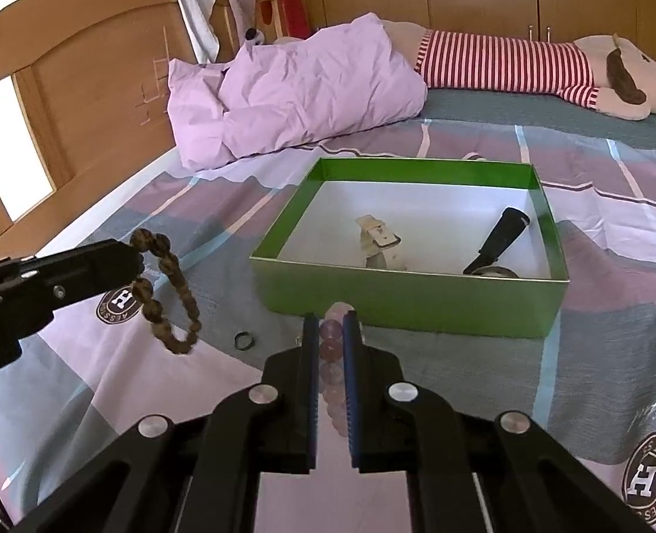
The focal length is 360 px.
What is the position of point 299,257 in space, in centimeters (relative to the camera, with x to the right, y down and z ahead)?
(-3.1, -1.0, 39.6)

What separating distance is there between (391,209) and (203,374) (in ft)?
0.98

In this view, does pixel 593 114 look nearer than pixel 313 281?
No

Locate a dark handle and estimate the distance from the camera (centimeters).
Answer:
(497, 233), 36.9 centimeters

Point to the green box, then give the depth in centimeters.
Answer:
(414, 300), 29.4 centimeters

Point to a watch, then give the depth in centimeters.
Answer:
(379,242), 33.8 centimeters

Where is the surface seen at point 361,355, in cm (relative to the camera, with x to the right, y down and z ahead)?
(0.9, 2.4, 9.8)

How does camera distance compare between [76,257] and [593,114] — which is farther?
[593,114]

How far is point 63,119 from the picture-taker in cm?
47.8

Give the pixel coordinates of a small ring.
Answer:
[244, 341]

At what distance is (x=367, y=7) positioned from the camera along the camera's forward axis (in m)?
1.02

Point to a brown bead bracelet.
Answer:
(164, 291)

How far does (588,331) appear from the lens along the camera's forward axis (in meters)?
0.27

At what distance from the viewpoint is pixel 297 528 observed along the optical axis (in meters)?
0.20

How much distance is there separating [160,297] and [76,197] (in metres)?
0.35

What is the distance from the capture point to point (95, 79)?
1.683 ft

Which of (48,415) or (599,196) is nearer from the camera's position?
(48,415)

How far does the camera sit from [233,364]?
321 millimetres

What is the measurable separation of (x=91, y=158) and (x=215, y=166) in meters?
0.25

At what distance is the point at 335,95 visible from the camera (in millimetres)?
651

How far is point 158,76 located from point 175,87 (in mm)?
53

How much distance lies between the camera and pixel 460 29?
961 mm
